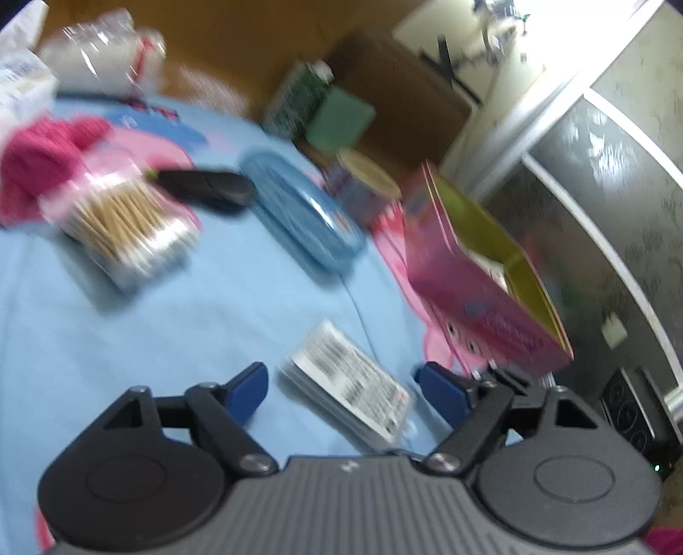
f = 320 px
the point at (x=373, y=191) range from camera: 31.6 cm
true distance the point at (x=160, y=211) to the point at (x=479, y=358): 34.0 cm
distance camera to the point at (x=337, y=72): 42.9 cm
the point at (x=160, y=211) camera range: 16.3 cm
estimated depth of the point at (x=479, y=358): 33.9 cm
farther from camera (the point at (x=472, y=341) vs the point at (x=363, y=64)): The point at (x=363, y=64)
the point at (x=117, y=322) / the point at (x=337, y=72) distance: 49.1 cm
